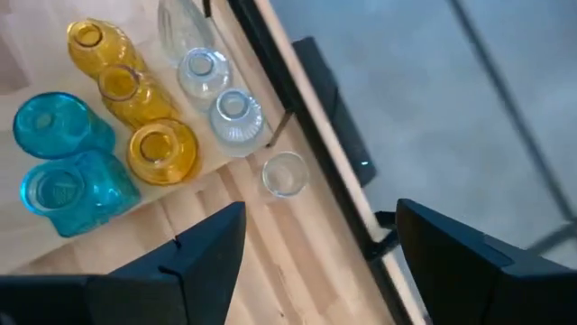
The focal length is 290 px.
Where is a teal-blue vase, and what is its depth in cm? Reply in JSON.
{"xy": [78, 190], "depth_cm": 24.3}
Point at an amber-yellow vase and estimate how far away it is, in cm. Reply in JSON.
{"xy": [165, 163], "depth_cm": 27.9}
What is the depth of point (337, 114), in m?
0.825
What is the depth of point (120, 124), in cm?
37.0
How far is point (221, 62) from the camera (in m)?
0.308
